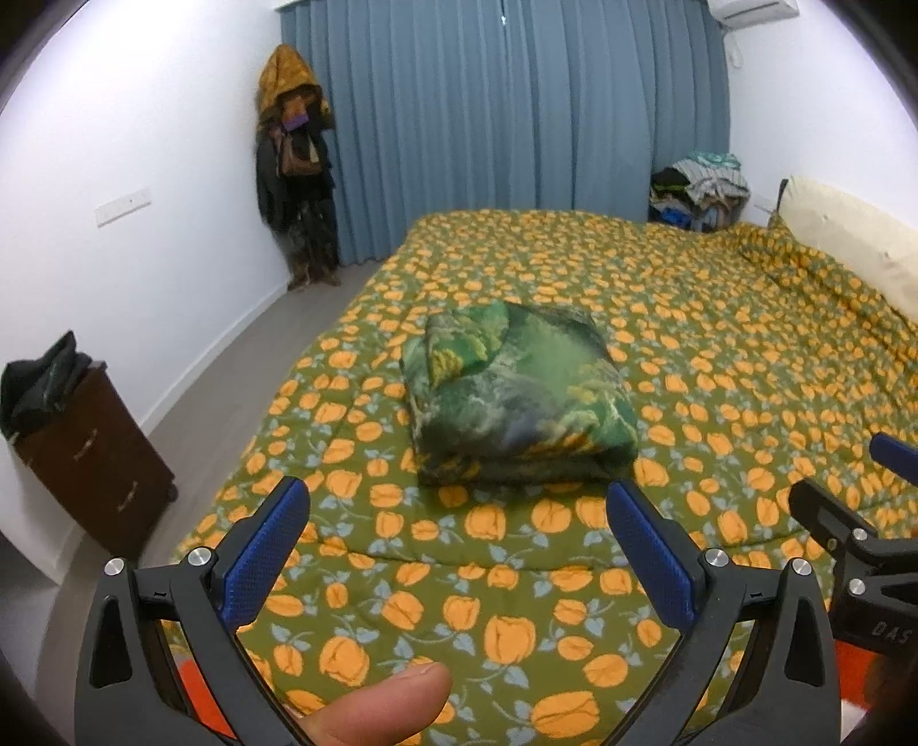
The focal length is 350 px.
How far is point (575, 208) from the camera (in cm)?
218.4
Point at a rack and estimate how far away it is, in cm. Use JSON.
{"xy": [296, 166], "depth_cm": 169.3}
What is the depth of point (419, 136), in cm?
199.4
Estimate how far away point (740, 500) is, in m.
0.33
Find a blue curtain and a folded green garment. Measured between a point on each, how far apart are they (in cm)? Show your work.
Blue curtain: at (516, 127), depth ≈ 187.7 cm
Folded green garment: at (516, 397), depth ≈ 36.2 cm
Difference across the image ≈ 170.9 cm
Depth difference = 187.7 - 36.2 = 151.5 cm
Straight-line distance = sqrt(difference across the image^2 + depth difference^2) = sqrt(170.9^2 + 151.5^2) = 228.4 cm
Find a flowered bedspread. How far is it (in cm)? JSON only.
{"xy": [717, 320], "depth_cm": 72.9}
